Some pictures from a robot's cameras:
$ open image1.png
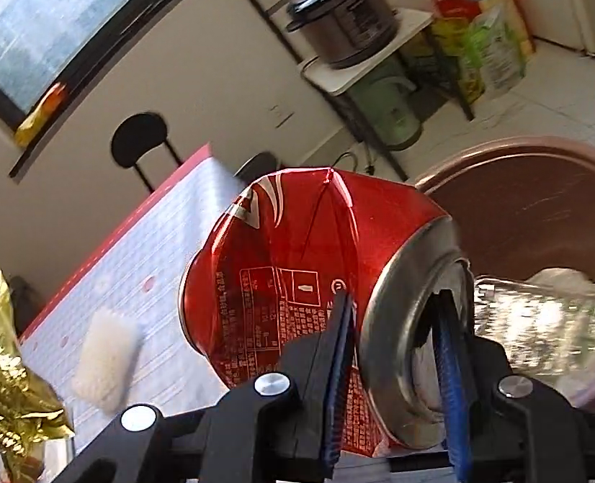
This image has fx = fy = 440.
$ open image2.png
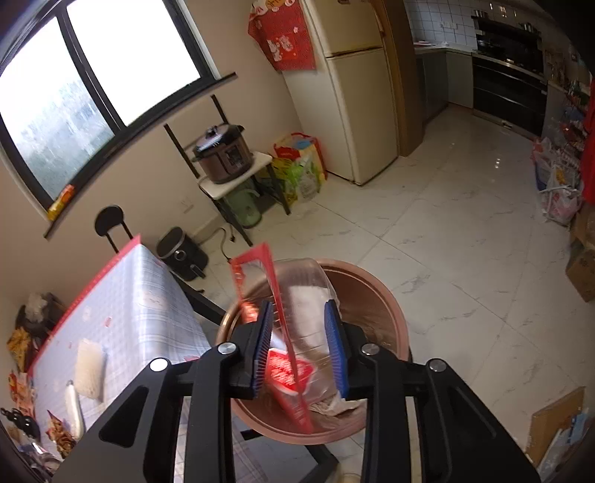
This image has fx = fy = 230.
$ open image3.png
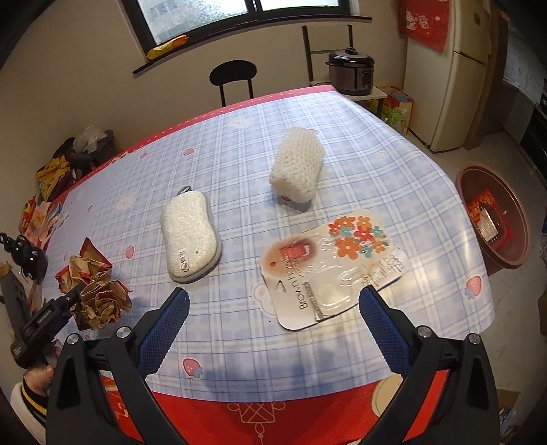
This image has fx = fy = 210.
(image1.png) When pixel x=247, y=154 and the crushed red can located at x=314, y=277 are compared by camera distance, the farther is pixel x=247, y=154.
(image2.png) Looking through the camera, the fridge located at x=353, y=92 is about 99.3 cm away.
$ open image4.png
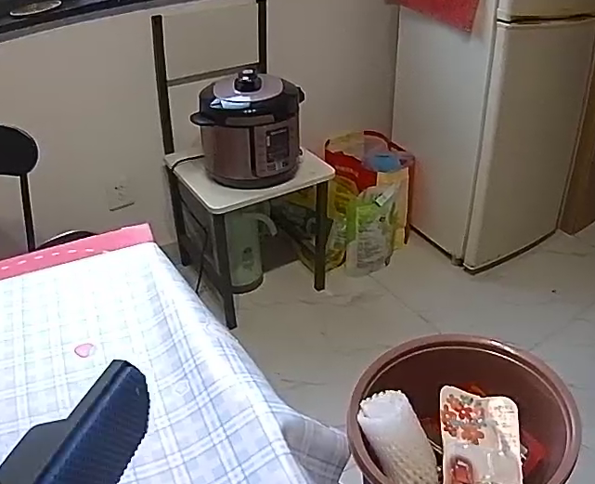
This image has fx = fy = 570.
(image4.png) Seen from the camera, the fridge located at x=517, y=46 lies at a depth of 143.6 cm.
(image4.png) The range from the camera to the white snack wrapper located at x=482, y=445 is 60.2 cm.
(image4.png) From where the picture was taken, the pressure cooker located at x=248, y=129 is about 141.9 cm away.
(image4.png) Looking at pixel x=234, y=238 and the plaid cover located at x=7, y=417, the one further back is pixel x=234, y=238.
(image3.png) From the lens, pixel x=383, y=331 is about 7.9 cm away.
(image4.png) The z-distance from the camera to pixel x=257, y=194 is 151.4 cm.
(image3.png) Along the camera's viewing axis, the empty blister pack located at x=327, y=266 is 23.2 cm out.
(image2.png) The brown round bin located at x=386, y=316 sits 27.3 cm from the camera.
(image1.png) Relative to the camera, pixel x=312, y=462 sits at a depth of 6.8 cm.
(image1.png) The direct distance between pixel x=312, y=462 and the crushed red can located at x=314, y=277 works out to 7.0 cm.
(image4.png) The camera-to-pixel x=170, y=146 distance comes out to 174.9 cm.
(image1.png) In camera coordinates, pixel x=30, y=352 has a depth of 80.7 cm.
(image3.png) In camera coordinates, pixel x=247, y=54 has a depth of 95.0 cm.
